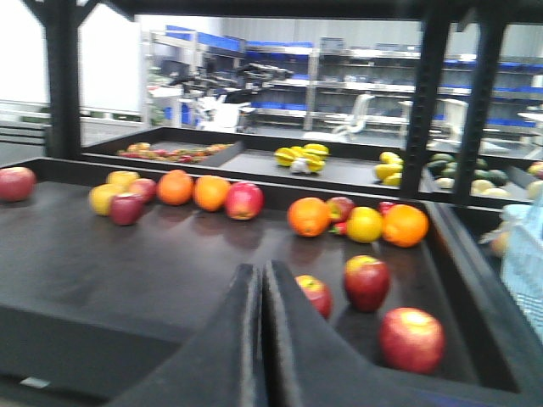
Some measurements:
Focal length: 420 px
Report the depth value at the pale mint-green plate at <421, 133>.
This image doesn't seem to have a pale mint-green plate in it.

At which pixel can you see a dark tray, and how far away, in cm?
<128, 264>, 78.5 cm

